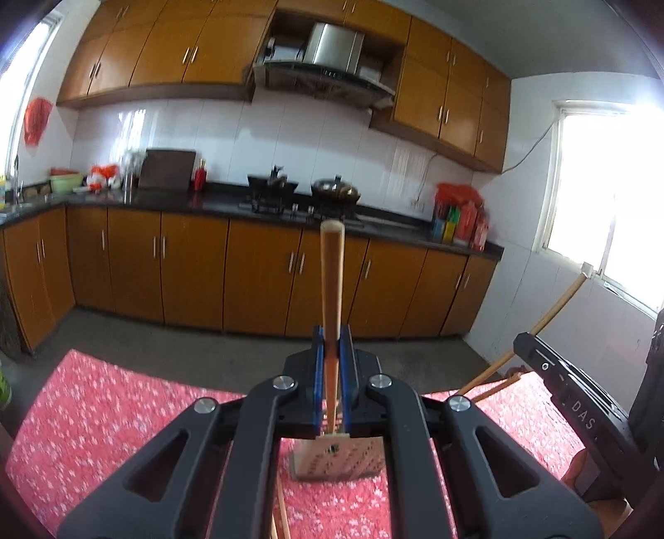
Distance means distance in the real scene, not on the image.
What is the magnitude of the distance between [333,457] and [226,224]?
118.3 centimetres

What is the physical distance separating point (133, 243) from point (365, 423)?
1.50m

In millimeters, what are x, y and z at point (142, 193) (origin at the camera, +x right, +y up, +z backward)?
(-1195, 488, -1236)

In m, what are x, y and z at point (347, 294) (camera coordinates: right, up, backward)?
(0.095, -0.140, -1.514)

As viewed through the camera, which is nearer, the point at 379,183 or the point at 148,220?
the point at 148,220

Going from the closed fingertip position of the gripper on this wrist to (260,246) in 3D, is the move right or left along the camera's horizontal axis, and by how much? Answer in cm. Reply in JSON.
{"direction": "left", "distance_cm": 36.2}

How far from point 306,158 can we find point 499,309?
6.139ft

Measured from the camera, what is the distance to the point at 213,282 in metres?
1.29

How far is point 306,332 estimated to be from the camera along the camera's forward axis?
1555mm

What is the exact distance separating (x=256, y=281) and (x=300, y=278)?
24.5 cm

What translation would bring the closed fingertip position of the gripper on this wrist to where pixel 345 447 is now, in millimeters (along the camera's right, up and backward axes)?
(15, -152, -92)

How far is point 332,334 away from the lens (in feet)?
0.34

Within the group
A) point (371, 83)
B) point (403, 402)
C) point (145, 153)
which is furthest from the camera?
point (145, 153)

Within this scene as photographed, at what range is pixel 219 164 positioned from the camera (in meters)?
1.56

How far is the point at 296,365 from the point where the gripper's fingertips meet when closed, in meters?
0.04

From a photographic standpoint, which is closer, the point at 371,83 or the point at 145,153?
the point at 371,83

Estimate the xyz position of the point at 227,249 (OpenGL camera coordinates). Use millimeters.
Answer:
(-536, 111, -1241)

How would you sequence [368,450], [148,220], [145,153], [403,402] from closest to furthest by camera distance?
1. [403,402]
2. [368,450]
3. [148,220]
4. [145,153]

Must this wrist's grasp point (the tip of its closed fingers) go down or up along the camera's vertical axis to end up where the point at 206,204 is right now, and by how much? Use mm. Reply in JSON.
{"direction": "up", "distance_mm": 396}

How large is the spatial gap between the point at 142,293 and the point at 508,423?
1715 millimetres

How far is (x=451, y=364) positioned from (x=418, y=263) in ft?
2.65

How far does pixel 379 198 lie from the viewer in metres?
1.92

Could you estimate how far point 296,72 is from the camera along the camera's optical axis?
3.643ft

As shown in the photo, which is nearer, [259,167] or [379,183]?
[259,167]

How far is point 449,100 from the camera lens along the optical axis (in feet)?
4.53

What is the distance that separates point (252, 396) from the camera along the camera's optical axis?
2.70 inches

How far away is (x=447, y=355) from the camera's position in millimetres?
1742
